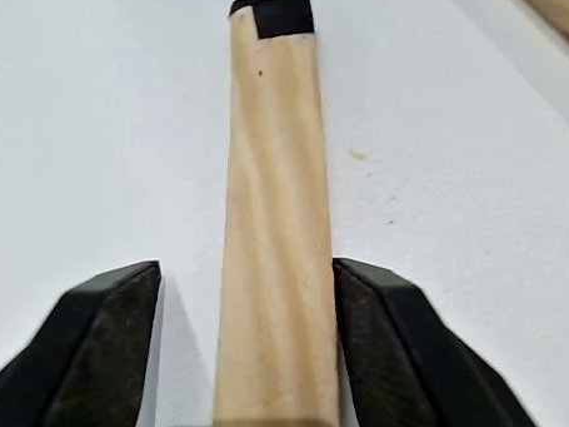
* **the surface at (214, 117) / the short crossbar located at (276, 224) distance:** 4.7 cm.
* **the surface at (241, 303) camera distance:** 8.9 cm.
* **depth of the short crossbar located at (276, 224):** 9.8 cm.
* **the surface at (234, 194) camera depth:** 10.5 cm.
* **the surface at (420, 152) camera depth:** 11.7 cm.
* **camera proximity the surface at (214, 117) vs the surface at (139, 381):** The surface at (139, 381).
